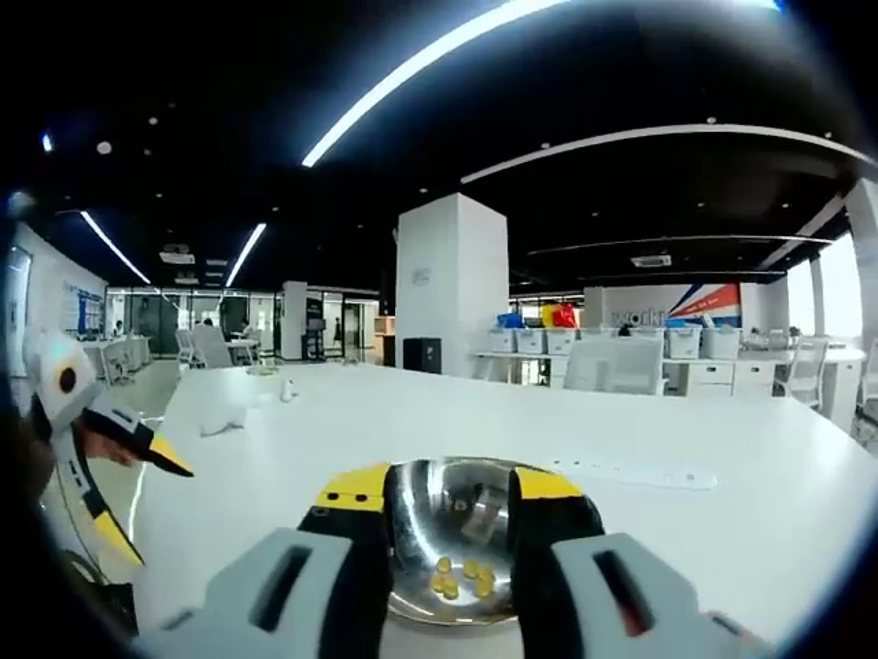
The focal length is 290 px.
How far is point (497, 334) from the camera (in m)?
2.848
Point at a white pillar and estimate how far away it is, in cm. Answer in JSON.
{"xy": [453, 253], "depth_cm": 307.9}
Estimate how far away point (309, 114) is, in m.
1.755
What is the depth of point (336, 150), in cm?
234.3
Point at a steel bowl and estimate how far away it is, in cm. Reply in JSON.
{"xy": [449, 501], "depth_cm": 23.0}
